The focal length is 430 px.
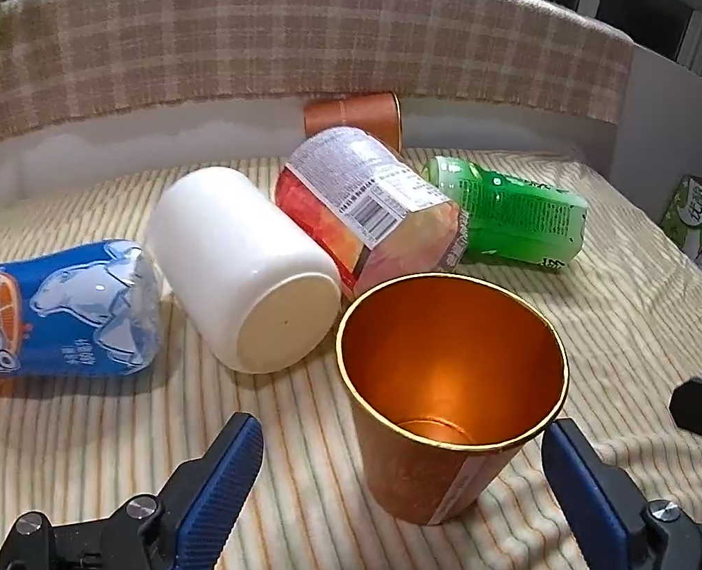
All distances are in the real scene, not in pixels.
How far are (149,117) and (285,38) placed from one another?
14.1 centimetres

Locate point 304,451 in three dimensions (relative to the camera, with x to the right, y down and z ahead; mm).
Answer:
(-22, 74, 182)

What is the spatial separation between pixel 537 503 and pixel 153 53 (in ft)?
1.37

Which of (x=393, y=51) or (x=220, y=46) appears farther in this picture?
(x=393, y=51)

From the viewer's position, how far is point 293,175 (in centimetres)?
24.1

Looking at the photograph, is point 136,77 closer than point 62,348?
No

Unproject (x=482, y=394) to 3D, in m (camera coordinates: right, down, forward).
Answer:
(0.052, 0.043, 0.161)

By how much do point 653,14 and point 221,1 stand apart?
1.72 metres

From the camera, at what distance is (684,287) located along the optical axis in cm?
30.4

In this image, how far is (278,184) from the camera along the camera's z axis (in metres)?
0.25

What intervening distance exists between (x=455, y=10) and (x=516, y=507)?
411 millimetres

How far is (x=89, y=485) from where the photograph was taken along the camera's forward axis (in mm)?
153

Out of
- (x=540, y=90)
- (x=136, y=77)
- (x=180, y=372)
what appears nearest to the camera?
(x=180, y=372)

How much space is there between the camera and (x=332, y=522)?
0.517 feet

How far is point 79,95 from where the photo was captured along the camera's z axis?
0.982 ft

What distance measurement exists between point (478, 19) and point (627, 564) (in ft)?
1.46

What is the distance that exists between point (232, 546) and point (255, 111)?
0.35m

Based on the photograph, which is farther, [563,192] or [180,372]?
[563,192]

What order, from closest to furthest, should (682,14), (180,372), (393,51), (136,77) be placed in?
(180,372) < (136,77) < (393,51) < (682,14)

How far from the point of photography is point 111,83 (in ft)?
1.00

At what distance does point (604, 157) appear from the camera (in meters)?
0.54

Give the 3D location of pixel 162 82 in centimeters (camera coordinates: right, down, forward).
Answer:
(-16.9, -17.8, 32.3)

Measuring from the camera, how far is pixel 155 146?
0.36 meters
